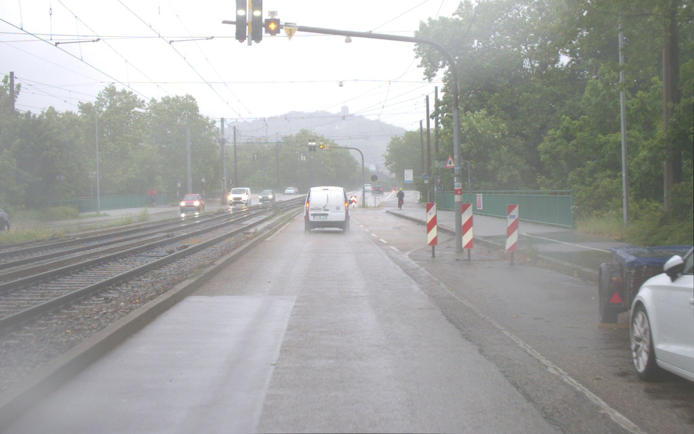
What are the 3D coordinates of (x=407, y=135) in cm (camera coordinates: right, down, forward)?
(142, -172, 2781)

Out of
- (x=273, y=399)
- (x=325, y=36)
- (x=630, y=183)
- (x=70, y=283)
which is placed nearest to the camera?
(x=273, y=399)

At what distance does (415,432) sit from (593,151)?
41622mm

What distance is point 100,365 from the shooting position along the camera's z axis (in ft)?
35.1

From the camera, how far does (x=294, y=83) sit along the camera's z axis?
1235 inches

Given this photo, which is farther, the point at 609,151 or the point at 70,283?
the point at 609,151

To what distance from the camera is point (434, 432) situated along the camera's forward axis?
785 centimetres

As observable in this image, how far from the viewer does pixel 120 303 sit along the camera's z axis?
16.3 metres

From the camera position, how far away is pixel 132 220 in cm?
6069

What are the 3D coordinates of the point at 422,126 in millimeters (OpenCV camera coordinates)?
(1703, -1880, 27214)

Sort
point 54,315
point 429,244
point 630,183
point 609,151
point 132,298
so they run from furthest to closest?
point 609,151 > point 630,183 > point 429,244 > point 132,298 > point 54,315

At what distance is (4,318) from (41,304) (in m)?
1.81

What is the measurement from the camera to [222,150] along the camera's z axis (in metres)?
31.3

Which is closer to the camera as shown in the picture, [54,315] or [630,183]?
[54,315]

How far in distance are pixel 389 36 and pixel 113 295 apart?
15.0m

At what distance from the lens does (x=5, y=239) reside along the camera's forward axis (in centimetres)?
3469

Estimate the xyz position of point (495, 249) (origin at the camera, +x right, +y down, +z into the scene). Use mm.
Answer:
(3839, 945, 31647)

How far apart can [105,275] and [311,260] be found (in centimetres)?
503

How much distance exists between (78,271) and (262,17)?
31.9 feet

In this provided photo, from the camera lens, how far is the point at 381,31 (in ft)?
103

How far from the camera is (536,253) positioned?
2879 cm

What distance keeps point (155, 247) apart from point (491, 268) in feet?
40.7

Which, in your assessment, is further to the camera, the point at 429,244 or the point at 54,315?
the point at 429,244
